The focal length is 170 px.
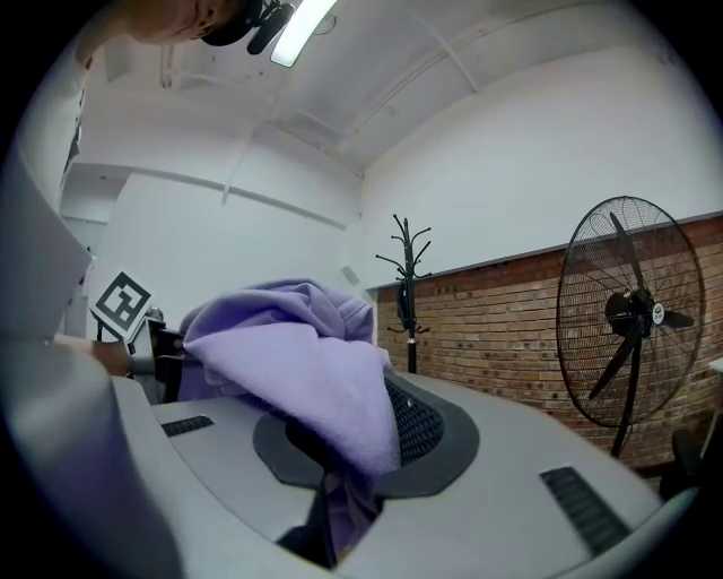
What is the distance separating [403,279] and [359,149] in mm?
1872

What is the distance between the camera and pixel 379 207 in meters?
1.755

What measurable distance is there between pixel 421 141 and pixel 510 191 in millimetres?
1104

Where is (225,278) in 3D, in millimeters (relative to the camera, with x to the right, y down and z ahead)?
(-1065, -70, 1082)

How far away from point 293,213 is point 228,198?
0.600m

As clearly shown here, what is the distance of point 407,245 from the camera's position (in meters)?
1.018

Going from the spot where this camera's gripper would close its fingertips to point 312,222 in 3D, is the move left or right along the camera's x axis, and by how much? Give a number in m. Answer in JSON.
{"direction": "left", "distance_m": 0.530}

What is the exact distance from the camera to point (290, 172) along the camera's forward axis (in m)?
1.488

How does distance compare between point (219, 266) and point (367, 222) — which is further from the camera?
point (367, 222)

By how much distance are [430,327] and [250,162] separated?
222.5 centimetres

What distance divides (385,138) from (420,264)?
1622 mm

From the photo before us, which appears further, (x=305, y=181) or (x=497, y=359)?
(x=305, y=181)

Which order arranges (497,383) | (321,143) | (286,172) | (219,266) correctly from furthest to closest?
(321,143) → (286,172) → (219,266) → (497,383)

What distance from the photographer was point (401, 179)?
1.534 meters

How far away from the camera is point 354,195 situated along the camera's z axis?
198.4 cm

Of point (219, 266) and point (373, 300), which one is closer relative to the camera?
point (219, 266)

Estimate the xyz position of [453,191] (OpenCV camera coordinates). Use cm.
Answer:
(65.2, -71.3, 108.4)

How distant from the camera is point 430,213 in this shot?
1.231m

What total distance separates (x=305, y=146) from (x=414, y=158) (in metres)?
1.268

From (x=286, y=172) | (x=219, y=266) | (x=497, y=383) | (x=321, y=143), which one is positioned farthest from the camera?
(x=321, y=143)

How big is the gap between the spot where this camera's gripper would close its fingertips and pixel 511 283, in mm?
1179

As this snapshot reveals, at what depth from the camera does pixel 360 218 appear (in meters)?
1.991

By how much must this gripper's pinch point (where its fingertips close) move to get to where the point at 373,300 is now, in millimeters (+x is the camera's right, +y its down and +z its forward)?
(92, 79, 1707)

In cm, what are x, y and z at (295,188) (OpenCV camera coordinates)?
(-70.9, -100.8, 151.1)

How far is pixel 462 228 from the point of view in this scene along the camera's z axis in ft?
3.351

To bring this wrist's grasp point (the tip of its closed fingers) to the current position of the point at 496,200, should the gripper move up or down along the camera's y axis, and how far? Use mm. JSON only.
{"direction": "up", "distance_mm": 597}

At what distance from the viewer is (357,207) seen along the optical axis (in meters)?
1.992
